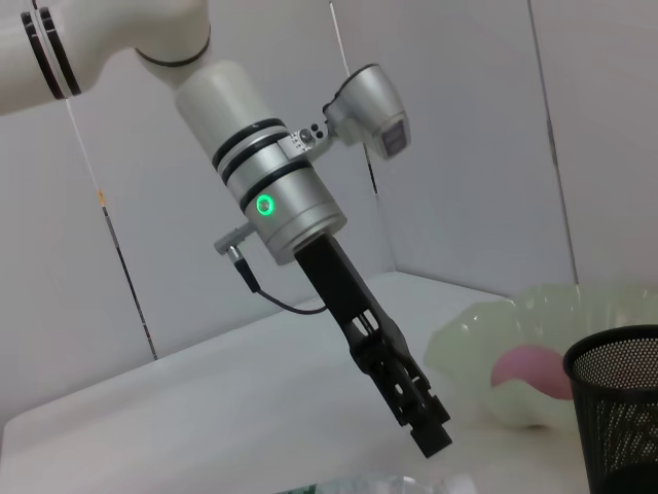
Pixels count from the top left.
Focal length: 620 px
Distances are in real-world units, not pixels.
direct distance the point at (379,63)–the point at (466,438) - 55.7 centimeters
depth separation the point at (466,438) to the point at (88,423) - 22.9 centimeters
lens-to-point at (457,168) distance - 79.3 centimeters
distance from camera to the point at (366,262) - 102.9 centimeters
